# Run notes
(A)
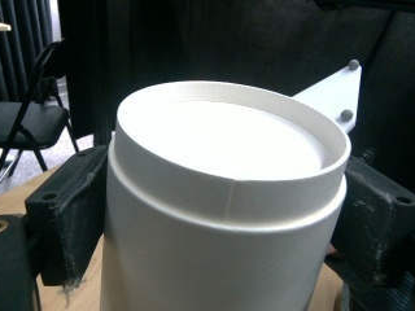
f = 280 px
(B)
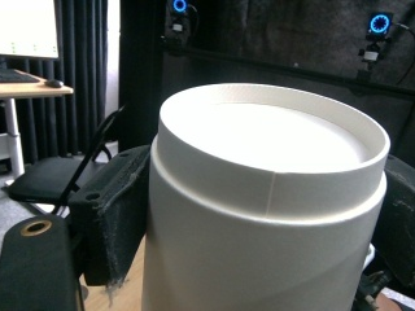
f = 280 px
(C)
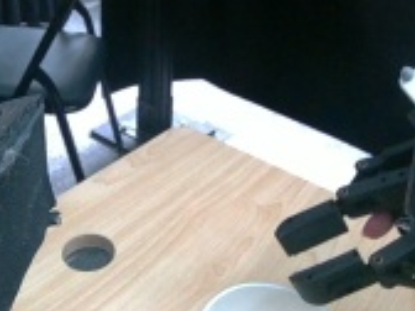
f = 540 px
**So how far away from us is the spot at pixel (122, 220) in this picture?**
55.5 cm

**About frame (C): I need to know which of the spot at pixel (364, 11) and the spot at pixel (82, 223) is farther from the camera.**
the spot at pixel (364, 11)

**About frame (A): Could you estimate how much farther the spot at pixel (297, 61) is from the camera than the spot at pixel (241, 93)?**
102.5 cm

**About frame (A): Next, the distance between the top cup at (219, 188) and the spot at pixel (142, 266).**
3.0 cm

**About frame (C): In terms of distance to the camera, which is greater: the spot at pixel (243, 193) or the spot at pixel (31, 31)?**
the spot at pixel (31, 31)

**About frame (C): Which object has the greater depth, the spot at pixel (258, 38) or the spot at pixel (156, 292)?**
the spot at pixel (258, 38)

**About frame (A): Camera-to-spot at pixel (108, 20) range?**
135.4 cm

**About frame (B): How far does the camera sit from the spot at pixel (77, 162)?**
138.3 cm

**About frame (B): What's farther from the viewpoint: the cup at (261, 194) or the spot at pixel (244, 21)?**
the spot at pixel (244, 21)

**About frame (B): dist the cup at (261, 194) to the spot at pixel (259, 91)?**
5.8 cm

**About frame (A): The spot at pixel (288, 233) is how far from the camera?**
6.2 cm

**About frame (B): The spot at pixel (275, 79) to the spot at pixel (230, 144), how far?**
125.7 cm

